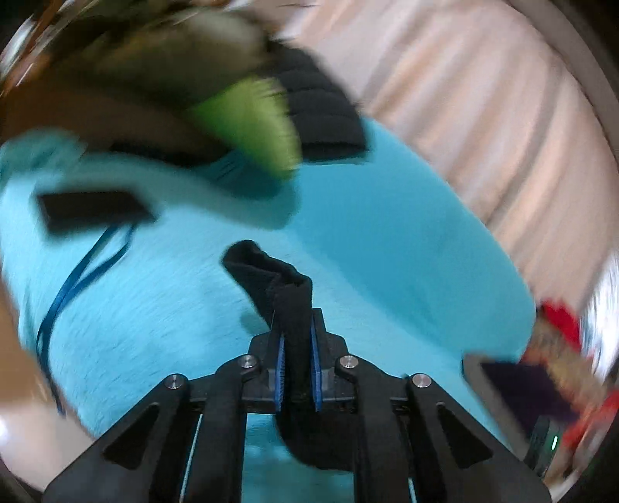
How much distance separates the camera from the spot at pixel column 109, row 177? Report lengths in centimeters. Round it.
24 centimeters from the camera.
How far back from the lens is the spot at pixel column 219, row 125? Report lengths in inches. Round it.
Roughly 16 inches.
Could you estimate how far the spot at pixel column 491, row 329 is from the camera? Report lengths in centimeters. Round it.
I'd say 67 centimeters.
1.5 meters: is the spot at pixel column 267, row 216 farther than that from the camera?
No
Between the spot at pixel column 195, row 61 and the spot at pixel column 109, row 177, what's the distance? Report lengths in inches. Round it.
Looks like 8 inches.
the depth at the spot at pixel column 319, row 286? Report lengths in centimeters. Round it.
That's 48 centimeters.
